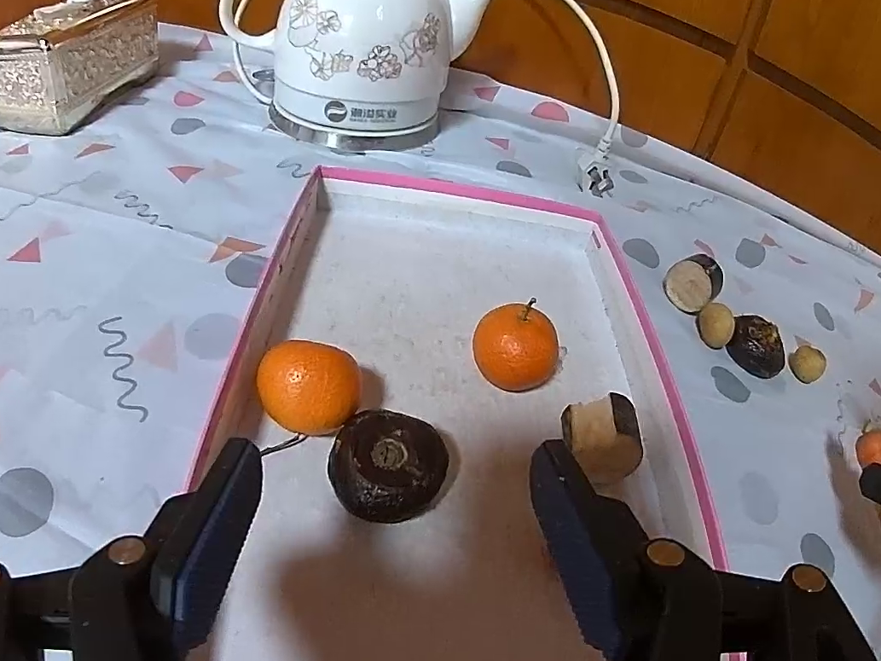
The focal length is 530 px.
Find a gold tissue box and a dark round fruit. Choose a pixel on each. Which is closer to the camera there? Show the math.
Gold tissue box: pixel (59, 60), depth ≈ 34.6 cm
Dark round fruit: pixel (386, 465), depth ≈ 17.4 cm
Depths: 17.4 < 34.6
Closer to the camera: dark round fruit
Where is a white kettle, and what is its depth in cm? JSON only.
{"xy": [367, 37], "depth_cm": 35.0}
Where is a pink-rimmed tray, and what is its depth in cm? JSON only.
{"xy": [424, 642], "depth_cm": 14.8}
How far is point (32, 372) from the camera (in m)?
0.204
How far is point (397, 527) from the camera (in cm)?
18.0
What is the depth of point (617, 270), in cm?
28.4
